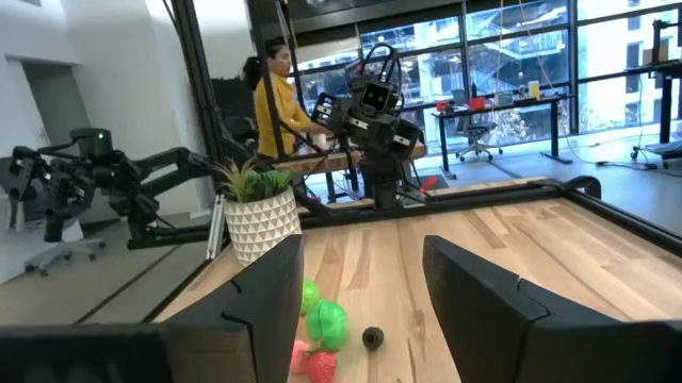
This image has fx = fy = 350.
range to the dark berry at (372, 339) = 37.4 centimetres
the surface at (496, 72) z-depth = 390.4 centimetres
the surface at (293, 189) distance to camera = 65.5 centimetres
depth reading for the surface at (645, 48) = 375.1 centimetres
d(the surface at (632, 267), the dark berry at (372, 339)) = 35.9 centimetres
